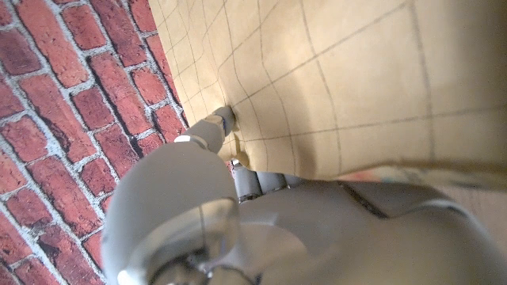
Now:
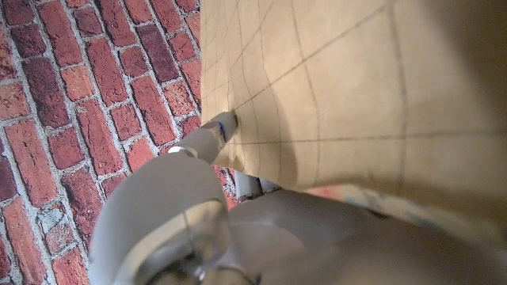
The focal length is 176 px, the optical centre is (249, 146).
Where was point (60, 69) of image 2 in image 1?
out of view
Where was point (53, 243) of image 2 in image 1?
out of view
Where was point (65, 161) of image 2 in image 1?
out of view
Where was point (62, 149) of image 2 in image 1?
out of view
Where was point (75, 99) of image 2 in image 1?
out of view
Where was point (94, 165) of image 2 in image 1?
out of view
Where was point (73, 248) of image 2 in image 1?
out of view
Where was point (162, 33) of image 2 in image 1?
out of view
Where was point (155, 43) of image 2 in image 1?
out of view
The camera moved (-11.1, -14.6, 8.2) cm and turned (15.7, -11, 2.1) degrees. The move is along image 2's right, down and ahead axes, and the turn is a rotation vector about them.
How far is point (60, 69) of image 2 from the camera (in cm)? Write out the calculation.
Same point in image 1: out of view, so can't triangulate
Depth: about 44.0 cm
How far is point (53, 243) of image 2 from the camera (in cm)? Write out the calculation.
Same point in image 1: out of view, so can't triangulate
Depth: about 37.1 cm
